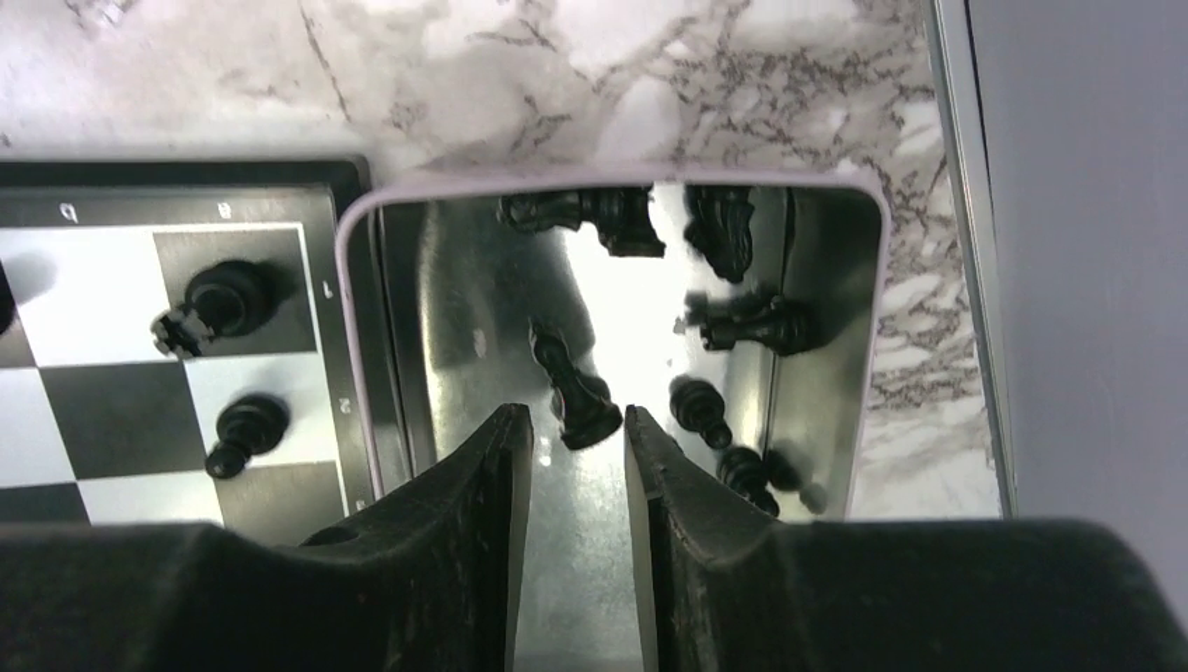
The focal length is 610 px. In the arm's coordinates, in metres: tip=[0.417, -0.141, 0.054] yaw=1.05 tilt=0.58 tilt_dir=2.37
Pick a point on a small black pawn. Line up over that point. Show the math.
Small black pawn: pixel (254, 420)
Spot straight below the gripper: (562, 372)
Error right in the image ≈ -0.079 m
Error up in the image ≈ -0.001 m
Image right, in the arm's axes = (cos(yaw), sin(yaw)) = (cos(1.05), sin(1.05)) = (0.498, 0.867)
Image up, in the arm's axes = (-sin(yaw), cos(yaw)) = (-0.867, 0.498)
Move = error right · image right + error up · image up = -0.079 · (0.498, 0.867) + (-0.001) · (-0.867, 0.498) = (-0.038, -0.069) m
New position = tip + move = (0.417, -0.141) + (-0.038, -0.069) = (0.379, -0.210) m
Length of the move = √((-0.038)² + (-0.069)²) = 0.079 m
Lined up before the move (within 0.02 m)? 0.079 ≥ 0.02, so no
